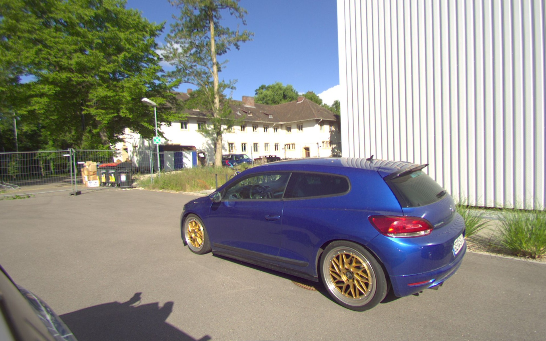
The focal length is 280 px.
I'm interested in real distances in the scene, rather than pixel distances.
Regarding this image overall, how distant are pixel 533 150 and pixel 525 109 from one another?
0.74m

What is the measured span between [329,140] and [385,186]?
51469 millimetres

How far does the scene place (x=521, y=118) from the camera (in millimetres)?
5257

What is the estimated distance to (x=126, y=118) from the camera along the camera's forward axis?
1963 cm

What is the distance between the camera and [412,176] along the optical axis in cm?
261

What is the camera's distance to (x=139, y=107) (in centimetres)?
1881

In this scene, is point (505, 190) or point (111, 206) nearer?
point (505, 190)

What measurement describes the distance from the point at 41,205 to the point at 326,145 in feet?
153

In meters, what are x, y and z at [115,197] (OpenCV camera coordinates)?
(-5.93, 1.06, 10.98)

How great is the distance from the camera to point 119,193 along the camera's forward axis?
12870 millimetres

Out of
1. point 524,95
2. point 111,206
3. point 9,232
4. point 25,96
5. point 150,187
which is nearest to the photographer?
point 524,95

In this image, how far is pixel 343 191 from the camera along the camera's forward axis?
2.76 meters

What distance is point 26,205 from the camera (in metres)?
9.50

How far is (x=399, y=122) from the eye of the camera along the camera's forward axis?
6.77 meters

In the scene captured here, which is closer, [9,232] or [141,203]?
[9,232]

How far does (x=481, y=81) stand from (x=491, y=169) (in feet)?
5.58

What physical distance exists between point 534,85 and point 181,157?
26.2 m

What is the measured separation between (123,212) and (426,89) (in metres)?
7.98

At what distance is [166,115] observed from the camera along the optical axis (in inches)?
940

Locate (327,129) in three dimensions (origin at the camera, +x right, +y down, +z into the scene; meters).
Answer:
(10.84, -7.22, 52.21)

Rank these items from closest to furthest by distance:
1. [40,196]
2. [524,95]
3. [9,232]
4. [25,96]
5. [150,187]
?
[524,95] < [9,232] < [40,196] < [150,187] < [25,96]

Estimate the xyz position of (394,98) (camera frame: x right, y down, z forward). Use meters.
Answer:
(3.02, -1.66, 6.82)

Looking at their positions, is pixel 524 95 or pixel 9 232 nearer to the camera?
pixel 524 95
